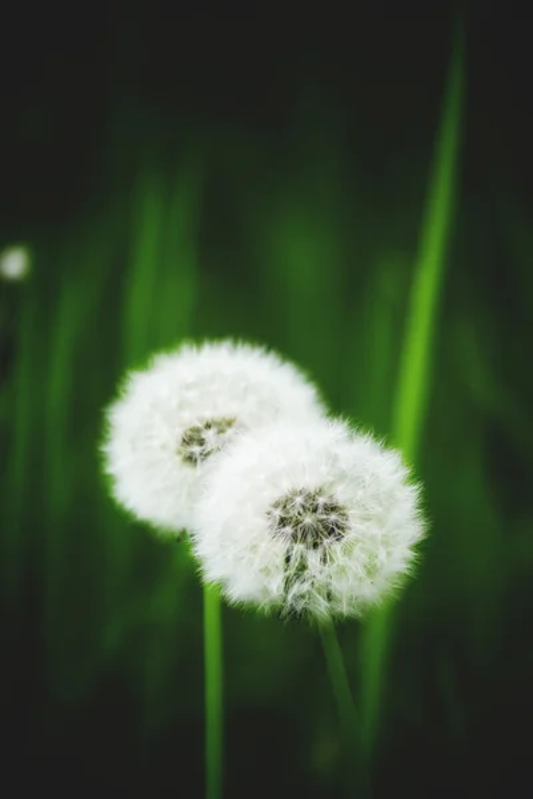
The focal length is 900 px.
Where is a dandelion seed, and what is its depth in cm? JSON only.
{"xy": [307, 521], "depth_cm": 15.9}
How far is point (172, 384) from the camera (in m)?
0.195
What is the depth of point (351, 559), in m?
0.157
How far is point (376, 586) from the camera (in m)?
0.158
